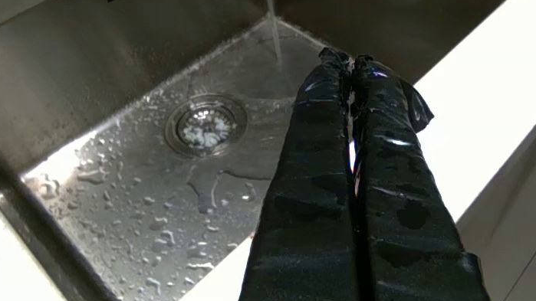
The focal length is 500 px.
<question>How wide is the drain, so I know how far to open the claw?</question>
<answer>Approximately 4.4 inches.</answer>
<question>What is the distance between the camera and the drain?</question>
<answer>I'd say 27.7 inches.</answer>
